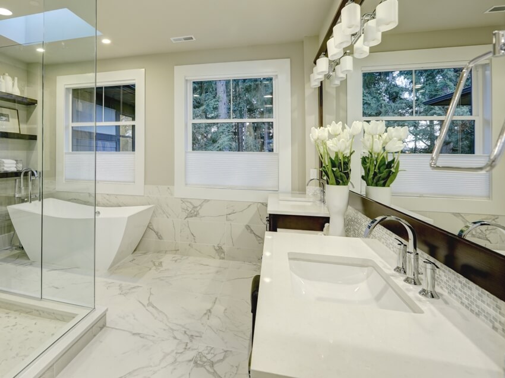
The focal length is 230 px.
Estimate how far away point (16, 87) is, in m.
2.53
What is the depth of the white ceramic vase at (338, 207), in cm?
144.1
